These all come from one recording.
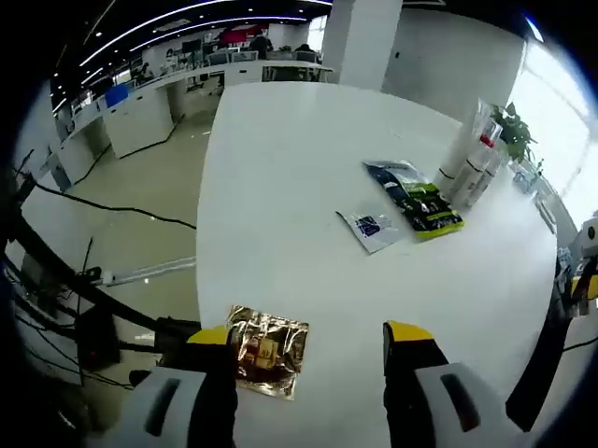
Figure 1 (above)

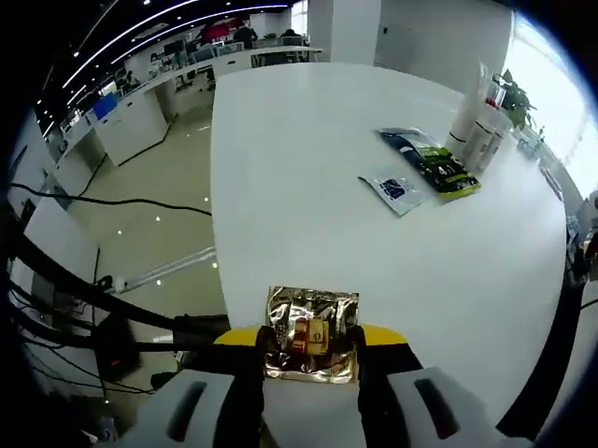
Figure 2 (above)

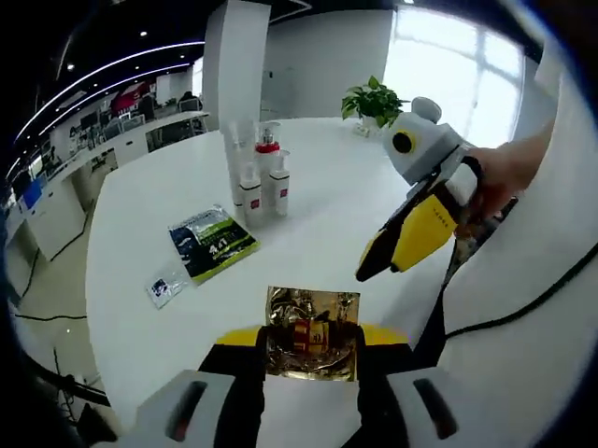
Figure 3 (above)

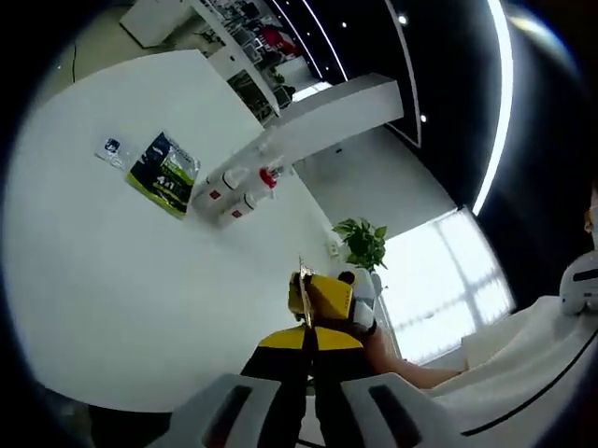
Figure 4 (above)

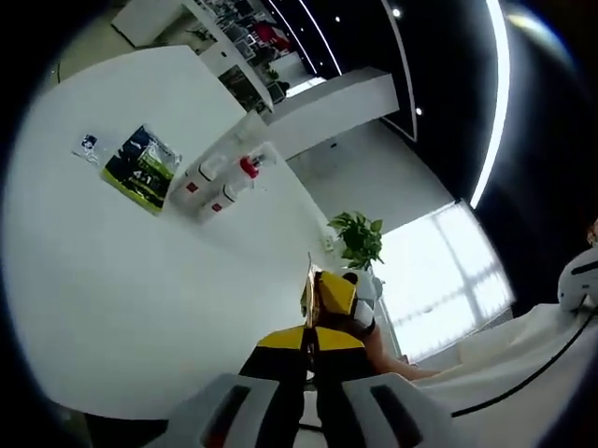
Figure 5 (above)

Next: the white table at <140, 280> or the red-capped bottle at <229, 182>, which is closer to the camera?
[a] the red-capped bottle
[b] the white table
b
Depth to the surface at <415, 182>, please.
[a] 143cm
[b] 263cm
b
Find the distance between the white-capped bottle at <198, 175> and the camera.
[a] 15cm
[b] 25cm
b
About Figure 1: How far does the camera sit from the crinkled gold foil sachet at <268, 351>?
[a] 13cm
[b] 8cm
a
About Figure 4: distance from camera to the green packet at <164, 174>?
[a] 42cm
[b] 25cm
b
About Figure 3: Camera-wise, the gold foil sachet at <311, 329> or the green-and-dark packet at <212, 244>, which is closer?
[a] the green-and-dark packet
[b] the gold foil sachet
b
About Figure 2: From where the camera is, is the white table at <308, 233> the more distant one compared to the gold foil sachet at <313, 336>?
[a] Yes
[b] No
a
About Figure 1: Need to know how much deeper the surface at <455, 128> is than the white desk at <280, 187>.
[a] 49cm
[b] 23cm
a
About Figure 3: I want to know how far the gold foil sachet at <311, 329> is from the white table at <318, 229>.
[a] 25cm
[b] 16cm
a
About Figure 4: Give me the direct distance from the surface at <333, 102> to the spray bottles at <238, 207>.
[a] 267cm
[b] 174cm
a
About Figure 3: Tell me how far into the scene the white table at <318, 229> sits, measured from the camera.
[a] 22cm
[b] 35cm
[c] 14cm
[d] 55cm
b
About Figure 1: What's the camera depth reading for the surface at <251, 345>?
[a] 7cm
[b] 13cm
b
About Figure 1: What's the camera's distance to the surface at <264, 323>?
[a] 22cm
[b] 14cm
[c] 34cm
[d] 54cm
b
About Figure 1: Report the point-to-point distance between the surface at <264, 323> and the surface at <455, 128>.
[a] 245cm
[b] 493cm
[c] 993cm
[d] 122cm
d
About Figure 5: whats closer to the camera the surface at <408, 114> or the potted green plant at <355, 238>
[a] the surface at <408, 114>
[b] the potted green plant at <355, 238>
b
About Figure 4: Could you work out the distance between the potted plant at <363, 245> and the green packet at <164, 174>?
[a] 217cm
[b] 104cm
b
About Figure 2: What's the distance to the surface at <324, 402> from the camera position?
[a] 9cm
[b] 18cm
a
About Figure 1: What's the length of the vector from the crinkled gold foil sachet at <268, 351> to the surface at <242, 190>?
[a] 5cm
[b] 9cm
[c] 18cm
c
